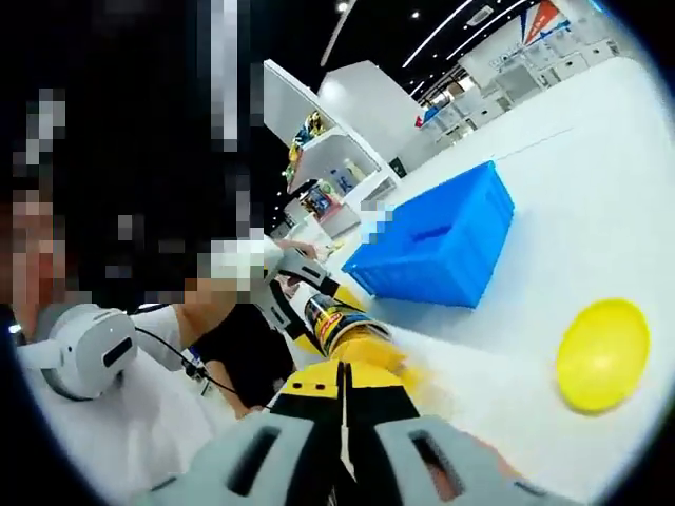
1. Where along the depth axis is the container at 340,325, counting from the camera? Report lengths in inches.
8.4 in
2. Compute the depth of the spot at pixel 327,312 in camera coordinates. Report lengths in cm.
26.6 cm
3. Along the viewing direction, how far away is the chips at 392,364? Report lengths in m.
0.145 m
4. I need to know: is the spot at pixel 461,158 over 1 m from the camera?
No
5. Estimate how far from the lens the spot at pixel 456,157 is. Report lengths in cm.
70.3 cm
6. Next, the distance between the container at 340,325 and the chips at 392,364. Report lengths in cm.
7.9 cm
